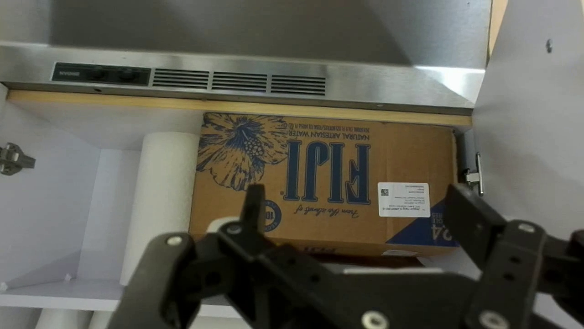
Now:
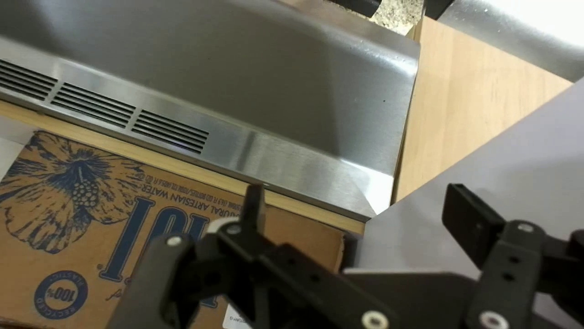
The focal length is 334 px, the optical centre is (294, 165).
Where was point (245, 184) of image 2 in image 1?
[363, 111]
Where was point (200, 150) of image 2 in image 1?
[324, 92]
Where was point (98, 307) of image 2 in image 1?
[291, 219]
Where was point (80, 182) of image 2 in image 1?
[247, 140]
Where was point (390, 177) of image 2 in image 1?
[482, 70]
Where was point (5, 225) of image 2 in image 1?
[213, 179]
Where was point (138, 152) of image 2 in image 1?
[278, 108]
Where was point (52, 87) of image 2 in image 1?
[207, 77]
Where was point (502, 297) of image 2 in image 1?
on the gripper
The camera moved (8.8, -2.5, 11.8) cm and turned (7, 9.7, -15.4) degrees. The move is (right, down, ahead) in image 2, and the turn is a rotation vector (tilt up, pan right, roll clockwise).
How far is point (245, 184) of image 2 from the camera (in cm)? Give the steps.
In image 1: (363, 111)
Lens distortion: small
With the camera's turn undone = (363, 111) rotated by (-7, -9.7, 15.4) degrees = (312, 165)
Shift in x = 312 - 245 = 67 px
Pixels from centre = 312 - 294 = 18 px
Depth = (focal length * move right - pixels from centre * move ahead) / shift = (334 * 8.8 - 18 * 11.8) / 67 = (2939.2 - 212.4) / 67 = 2726.8 / 67 = 40.7 cm
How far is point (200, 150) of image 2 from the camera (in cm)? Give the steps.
In image 1: (324, 92)
Lens distortion: small
With the camera's turn undone = (324, 92) rotated by (-7, -9.7, 15.4) degrees = (280, 137)
Shift in x = 280 - 200 = 80 px
Pixels from centre = 280 - 294 = -14 px
Depth = (focal length * move right - pixels from centre * move ahead) / shift = (334 * 8.8 - (-14) * 11.8) / 80 = (2939.2 - (-165.2)) / 80 = 3104.4 / 80 = 38.8 cm
